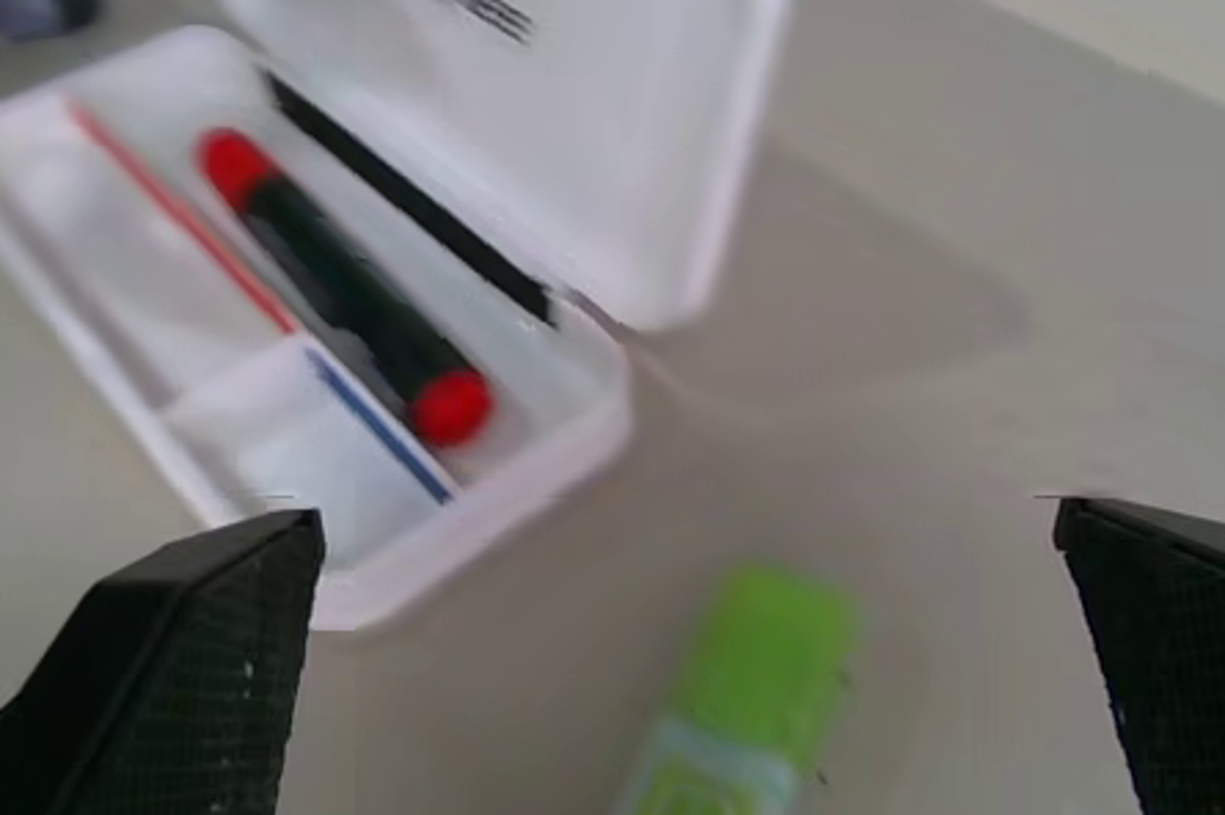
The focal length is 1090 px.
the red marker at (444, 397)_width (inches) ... 0.6
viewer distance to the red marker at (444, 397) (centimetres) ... 22.1
